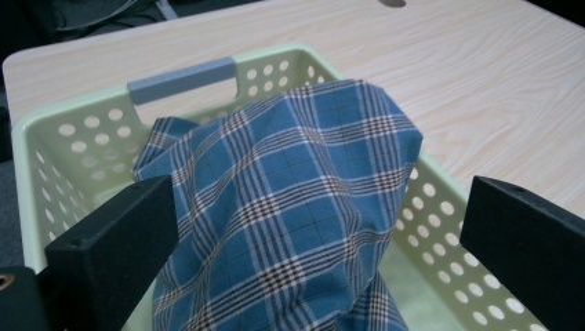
If I'm looking through this camera, how far away is pixel (487, 259) in centimetres?
Answer: 8.4
Can you see whether pixel (269, 175) or pixel (44, 42) is farther from the camera?
Answer: pixel (44, 42)
What's the range from the camera to pixel (217, 264) in centimetres?
Answer: 13.8
